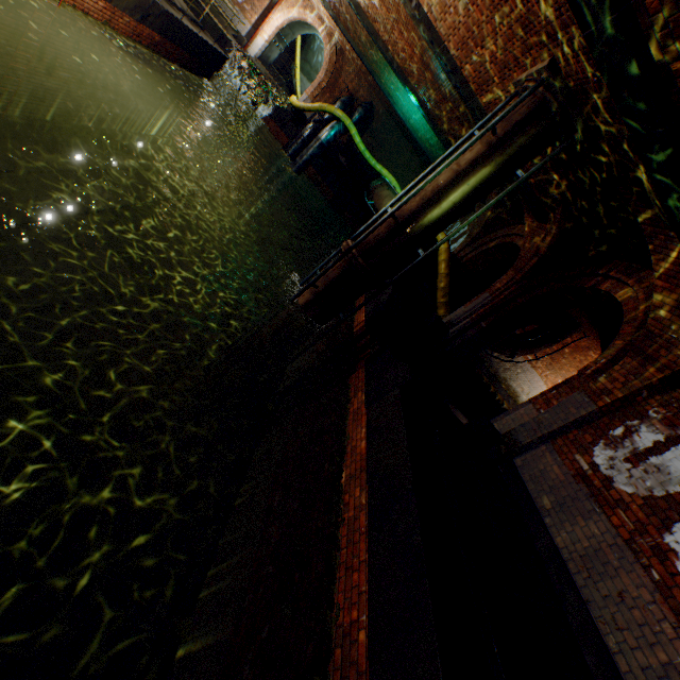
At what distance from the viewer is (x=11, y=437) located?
18.7 ft

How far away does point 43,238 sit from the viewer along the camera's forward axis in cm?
831

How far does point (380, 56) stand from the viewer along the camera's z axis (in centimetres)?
1410

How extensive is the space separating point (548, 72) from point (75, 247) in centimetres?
1109

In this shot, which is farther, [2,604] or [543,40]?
[543,40]

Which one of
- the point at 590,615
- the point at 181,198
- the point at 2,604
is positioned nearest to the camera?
the point at 590,615

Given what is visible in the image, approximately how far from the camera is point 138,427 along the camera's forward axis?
7250 mm

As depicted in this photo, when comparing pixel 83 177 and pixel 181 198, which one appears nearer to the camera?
pixel 83 177

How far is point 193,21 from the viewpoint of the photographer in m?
12.2

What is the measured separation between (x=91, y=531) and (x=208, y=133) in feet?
68.5

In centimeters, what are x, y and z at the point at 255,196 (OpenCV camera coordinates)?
(-512, -873, 2061)

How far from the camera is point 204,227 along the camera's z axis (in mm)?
15188

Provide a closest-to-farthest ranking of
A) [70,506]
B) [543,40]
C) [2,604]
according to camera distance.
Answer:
[2,604] < [543,40] < [70,506]

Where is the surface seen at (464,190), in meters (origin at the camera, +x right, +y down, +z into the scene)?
(2.30, -2.75, 6.27)

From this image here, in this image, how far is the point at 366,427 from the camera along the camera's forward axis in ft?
18.5

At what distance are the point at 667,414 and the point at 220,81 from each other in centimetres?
2296

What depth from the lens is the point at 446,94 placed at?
10.3 m

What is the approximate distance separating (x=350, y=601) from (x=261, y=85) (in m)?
25.0

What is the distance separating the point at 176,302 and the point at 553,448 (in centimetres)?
1049

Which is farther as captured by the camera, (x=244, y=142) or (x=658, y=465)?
(x=244, y=142)

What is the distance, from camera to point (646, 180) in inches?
191

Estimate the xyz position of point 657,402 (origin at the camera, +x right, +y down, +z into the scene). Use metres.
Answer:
(4.66, 0.91, 5.00)

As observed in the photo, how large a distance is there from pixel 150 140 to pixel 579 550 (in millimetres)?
18303
